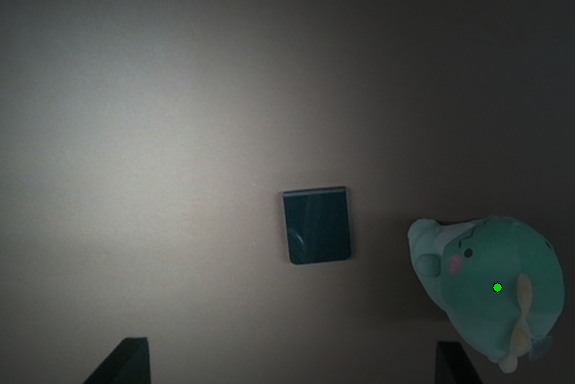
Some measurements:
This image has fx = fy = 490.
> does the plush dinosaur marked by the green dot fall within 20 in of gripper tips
Yes
